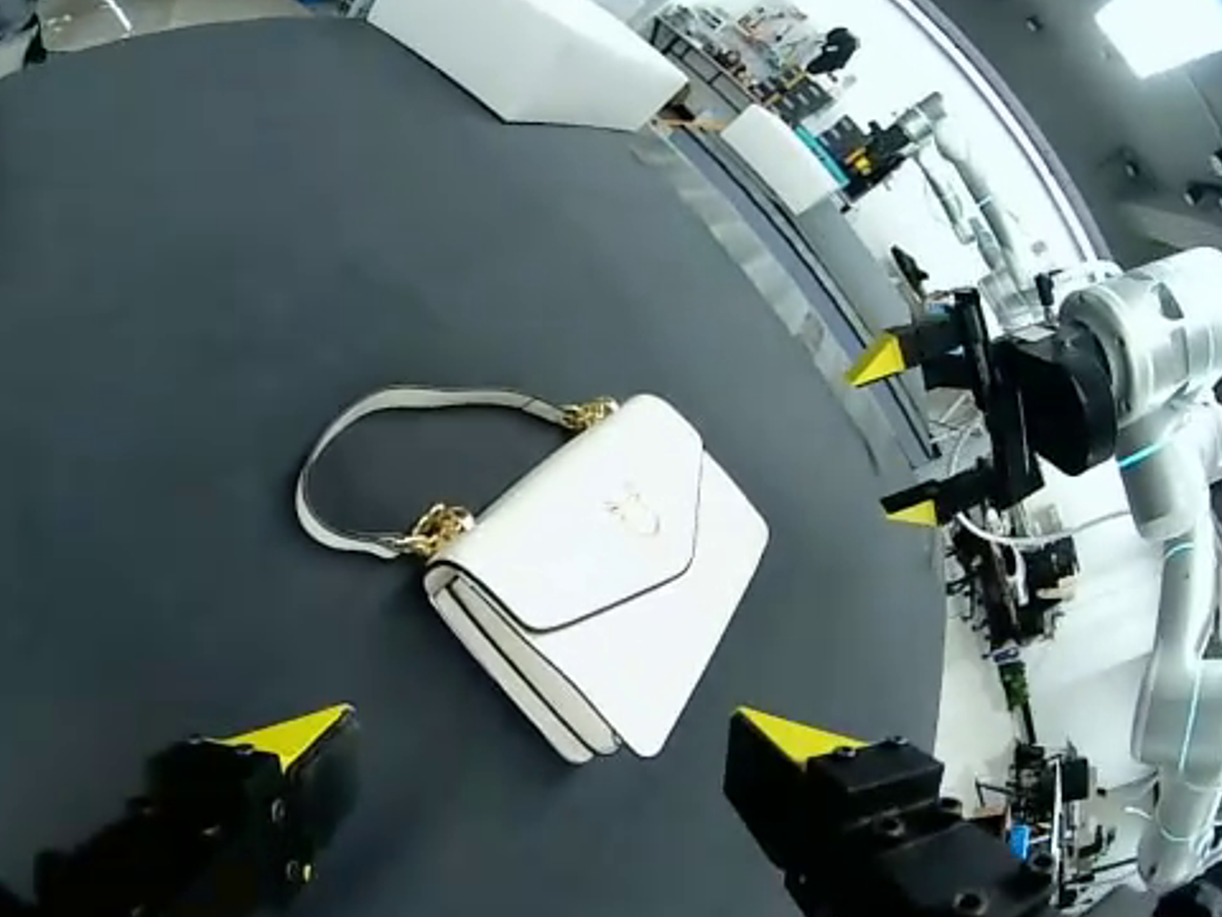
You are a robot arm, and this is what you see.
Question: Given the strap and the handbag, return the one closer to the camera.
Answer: The handbag.

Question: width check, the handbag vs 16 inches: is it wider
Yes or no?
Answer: No.

